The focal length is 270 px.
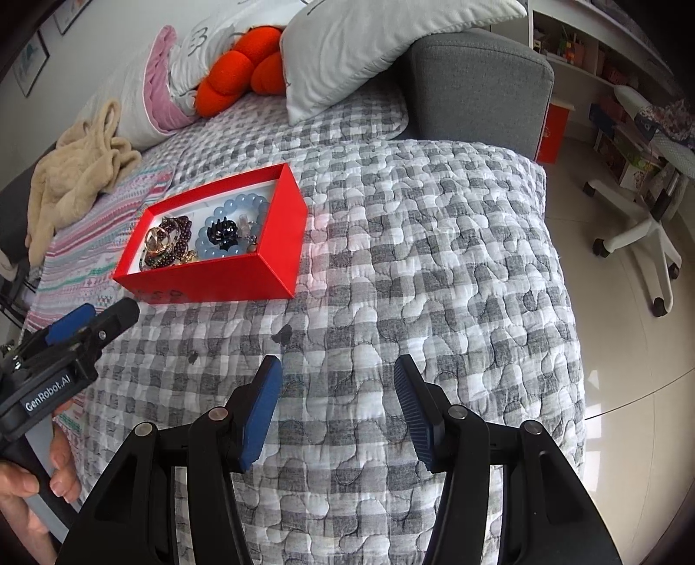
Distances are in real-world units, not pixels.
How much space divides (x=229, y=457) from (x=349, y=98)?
51.8cm

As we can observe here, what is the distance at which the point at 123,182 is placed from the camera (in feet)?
1.810

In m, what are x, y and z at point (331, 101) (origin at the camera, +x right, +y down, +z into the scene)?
(-0.014, -0.305, 0.345)

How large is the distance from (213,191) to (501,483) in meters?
0.320

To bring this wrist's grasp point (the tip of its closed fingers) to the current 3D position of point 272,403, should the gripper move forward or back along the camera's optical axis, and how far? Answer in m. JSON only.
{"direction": "back", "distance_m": 0.032}

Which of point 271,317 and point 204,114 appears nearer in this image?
point 271,317

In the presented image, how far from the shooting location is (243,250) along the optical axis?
6.99 inches

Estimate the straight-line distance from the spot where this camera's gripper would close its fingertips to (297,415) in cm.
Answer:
5.6

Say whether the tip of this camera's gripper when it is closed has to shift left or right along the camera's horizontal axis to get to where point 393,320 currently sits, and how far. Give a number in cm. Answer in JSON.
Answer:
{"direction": "right", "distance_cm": 3.4}

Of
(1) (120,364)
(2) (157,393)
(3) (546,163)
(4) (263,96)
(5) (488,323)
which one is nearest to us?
(5) (488,323)

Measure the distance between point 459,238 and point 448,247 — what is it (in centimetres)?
1.4

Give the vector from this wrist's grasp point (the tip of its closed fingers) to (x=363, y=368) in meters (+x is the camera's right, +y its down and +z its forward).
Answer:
(0.014, 0.010, 0.034)

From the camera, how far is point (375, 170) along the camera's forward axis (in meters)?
0.253

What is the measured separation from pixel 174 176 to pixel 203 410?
46.0 centimetres

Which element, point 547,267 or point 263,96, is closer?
point 547,267

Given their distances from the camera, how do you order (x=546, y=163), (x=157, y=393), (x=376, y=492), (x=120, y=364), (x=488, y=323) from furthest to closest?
1. (x=546, y=163)
2. (x=120, y=364)
3. (x=157, y=393)
4. (x=488, y=323)
5. (x=376, y=492)

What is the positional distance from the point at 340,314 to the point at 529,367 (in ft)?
0.452

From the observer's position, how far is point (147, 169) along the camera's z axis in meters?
0.536

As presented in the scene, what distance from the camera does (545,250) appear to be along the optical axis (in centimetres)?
18.1

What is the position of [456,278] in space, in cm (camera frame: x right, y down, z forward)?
(8.3, -1.1, 17.9)

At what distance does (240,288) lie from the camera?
19.1cm

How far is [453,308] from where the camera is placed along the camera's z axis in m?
0.169

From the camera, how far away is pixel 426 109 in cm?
26.7

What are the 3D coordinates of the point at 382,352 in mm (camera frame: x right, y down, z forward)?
(27, 37, 166)

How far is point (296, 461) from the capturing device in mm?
141

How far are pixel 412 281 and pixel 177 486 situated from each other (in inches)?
9.60

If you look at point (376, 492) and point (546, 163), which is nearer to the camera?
point (376, 492)
